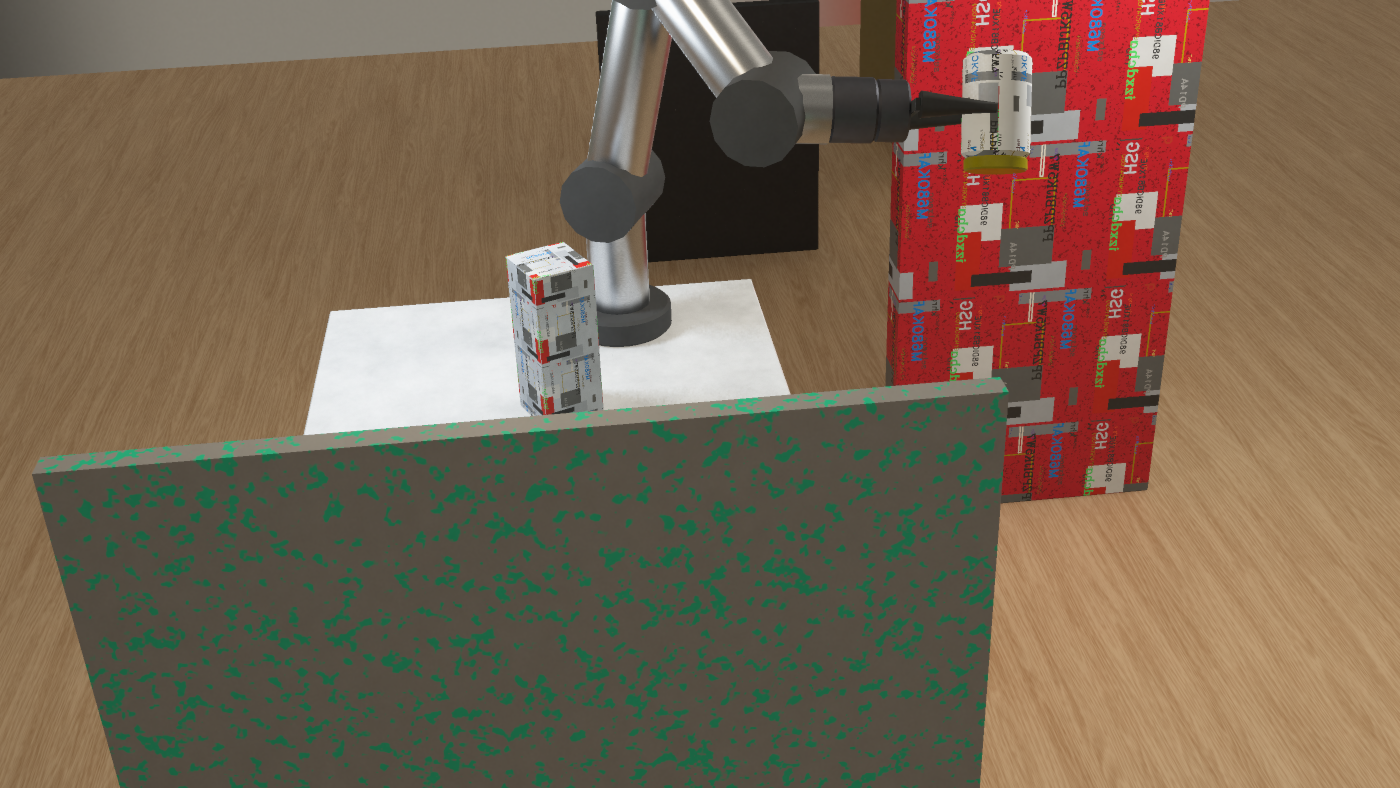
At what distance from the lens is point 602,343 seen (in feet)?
6.622

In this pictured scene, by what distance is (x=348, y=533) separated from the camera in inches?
38.91

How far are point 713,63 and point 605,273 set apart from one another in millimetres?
355

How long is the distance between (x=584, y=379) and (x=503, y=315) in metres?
0.327

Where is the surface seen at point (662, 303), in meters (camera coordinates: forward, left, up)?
(2.050, 0.049, 0.119)

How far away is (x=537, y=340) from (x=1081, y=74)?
4.394 feet

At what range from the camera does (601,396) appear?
185.0 cm

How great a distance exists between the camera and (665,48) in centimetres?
185.9

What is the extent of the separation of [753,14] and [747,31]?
2.209 meters

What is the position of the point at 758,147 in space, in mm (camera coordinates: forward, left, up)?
(1737, -65, 275)

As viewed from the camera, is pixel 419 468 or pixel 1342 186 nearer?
pixel 419 468

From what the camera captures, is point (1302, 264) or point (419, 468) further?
point (1302, 264)

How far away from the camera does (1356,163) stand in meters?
4.670

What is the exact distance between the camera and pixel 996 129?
1747 mm

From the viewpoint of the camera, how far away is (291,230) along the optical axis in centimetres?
447.6

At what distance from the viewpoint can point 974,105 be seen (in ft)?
5.667

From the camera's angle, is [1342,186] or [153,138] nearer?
[1342,186]

